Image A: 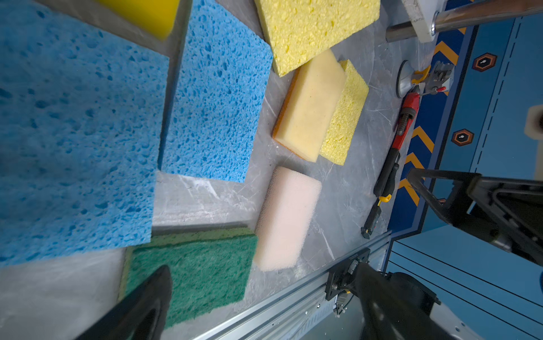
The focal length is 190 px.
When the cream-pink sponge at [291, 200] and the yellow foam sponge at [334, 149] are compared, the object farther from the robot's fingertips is the yellow foam sponge.
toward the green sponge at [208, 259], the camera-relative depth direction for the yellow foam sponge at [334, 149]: closer
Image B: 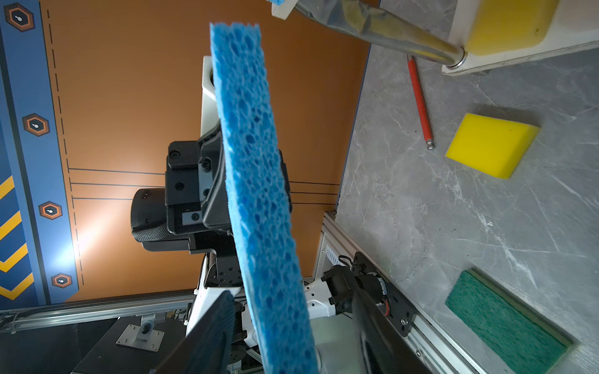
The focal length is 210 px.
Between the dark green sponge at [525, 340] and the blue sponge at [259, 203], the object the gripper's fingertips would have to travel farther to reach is the dark green sponge.
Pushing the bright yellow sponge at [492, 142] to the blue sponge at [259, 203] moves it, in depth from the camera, closer
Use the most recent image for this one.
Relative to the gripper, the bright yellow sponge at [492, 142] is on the right.
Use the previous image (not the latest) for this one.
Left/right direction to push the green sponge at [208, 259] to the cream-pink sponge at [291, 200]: right.
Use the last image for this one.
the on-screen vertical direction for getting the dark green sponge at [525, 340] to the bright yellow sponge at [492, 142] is up
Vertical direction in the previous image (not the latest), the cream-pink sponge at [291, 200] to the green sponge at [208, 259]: down.
